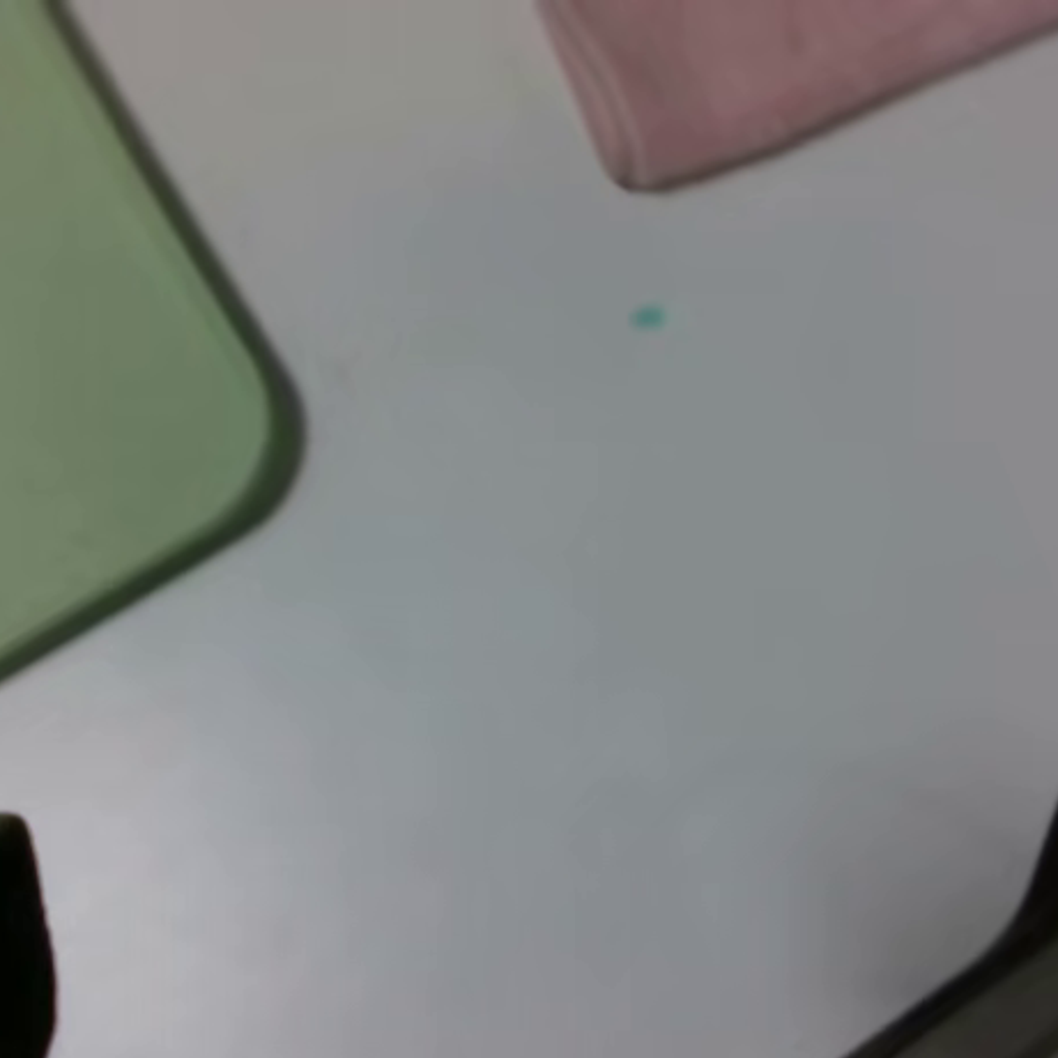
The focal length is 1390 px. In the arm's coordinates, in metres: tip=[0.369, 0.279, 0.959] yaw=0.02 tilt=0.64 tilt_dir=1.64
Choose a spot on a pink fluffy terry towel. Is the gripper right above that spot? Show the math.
Pink fluffy terry towel: pixel (688, 86)
Where the gripper would land: (617, 900)
Offset right in the image: about 0.023 m
Offset up in the image: about 0.221 m
Image right, in the arm's axes = (cos(yaw), sin(yaw)) = (cos(0.02), sin(0.02)) = (1.000, 0.020)
Image up, in the arm's axes = (-sin(yaw), cos(yaw)) = (-0.020, 1.000)
Move = offset right * image right + offset up * image up = 0.023 * (1.000, 0.020) + 0.221 * (-0.020, 1.000) = (0.019, 0.221) m
Goal = tip + move = (0.369, 0.279) + (0.019, 0.221) = (0.388, 0.500) m
Length of the move = sqrt(0.019^2 + 0.221^2) = 0.222 m
Lined up (within 0.02 m)? 0.222 >= 0.02, so no
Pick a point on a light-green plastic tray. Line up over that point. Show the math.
Light-green plastic tray: pixel (56, 408)
Where the gripper would land: (617, 900)
Offset right in the image: about -0.151 m
Offset up in the image: about 0.133 m
Image right, in the arm's axes = (cos(yaw), sin(yaw)) = (cos(0.02), sin(0.02)) = (1.000, 0.020)
Image up, in the arm's axes = (-sin(yaw), cos(yaw)) = (-0.020, 1.000)
Move = offset right * image right + offset up * image up = -0.151 * (1.000, 0.020) + 0.133 * (-0.020, 1.000) = (-0.154, 0.130) m
Goal = tip + move = (0.369, 0.279) + (-0.154, 0.130) = (0.215, 0.409) m
Length of the move = sqrt((-0.154)^2 + 0.130^2) = 0.202 m
Lined up already (within 0.02 m)? 0.202 >= 0.02, so no
